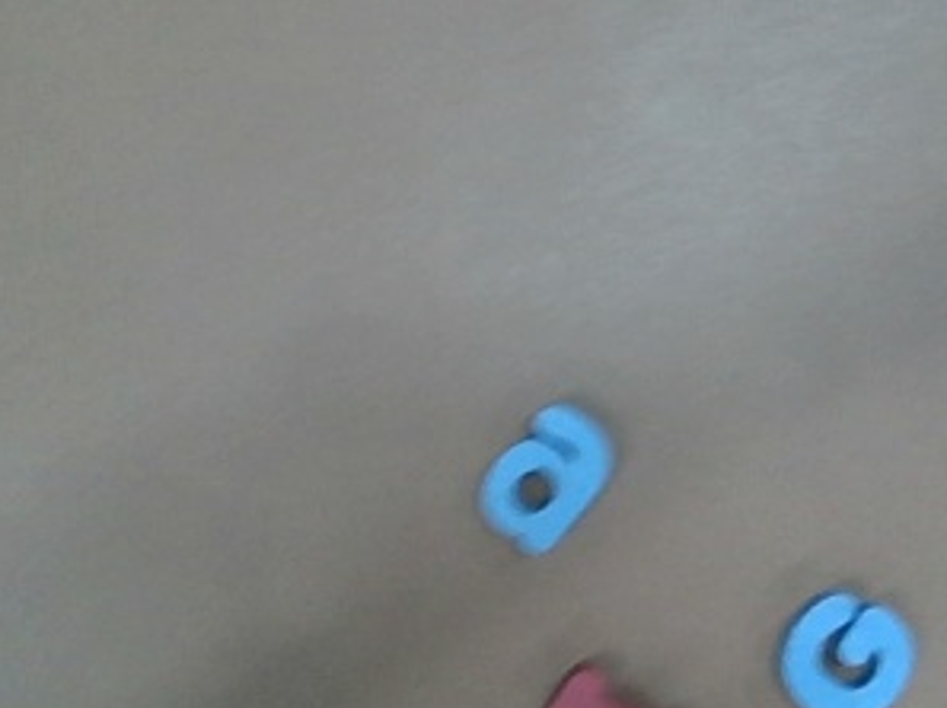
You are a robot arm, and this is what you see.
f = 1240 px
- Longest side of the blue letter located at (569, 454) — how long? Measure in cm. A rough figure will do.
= 3
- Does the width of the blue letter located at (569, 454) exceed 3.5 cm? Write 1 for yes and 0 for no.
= 0
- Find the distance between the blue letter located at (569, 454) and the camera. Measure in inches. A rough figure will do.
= 12
